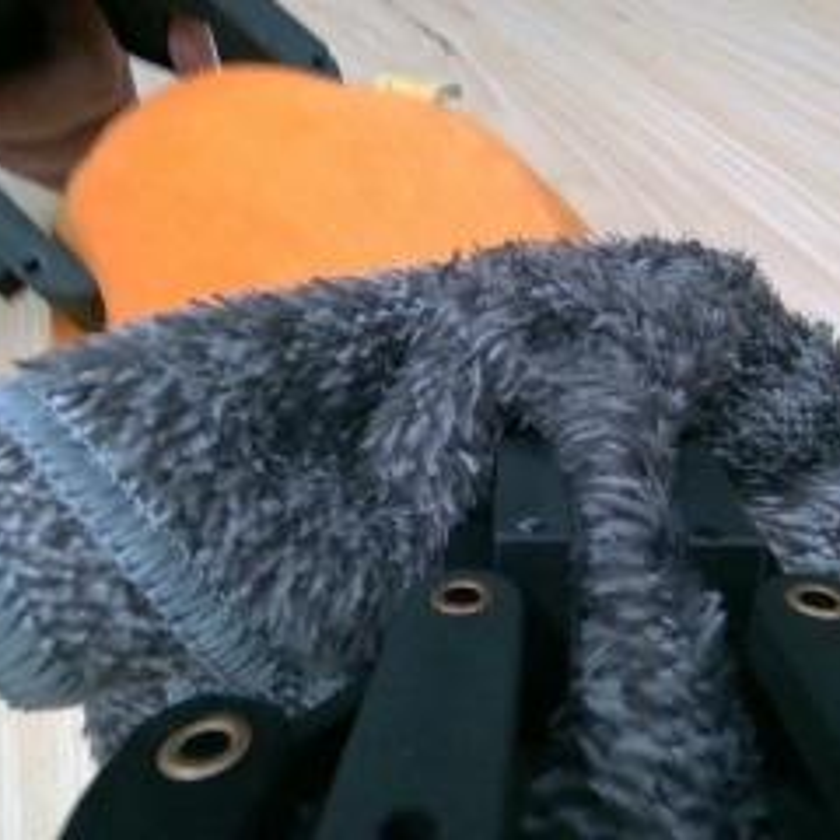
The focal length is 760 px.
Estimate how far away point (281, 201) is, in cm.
11.9
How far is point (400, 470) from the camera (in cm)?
8.8
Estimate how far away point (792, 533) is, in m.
0.09
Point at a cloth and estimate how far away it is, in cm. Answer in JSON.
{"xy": [176, 526], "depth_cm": 7.9}
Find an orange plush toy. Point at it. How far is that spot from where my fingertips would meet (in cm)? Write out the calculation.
Where the fingertips would meet: pixel (577, 464), depth ≈ 11.2 cm
Orange plush toy: pixel (278, 180), depth ≈ 12.0 cm
Ahead = object depth - fingertip depth = 12.0 - 11.2 = 0.8 cm
Right of the fingertips ≈ -4.7 cm
Down from the fingertips ≈ -4.4 cm
Total distance = √(ahead² + right² + down²) = √(0.8² + (-4.7)² + (-4.4)²) = 6.5 cm
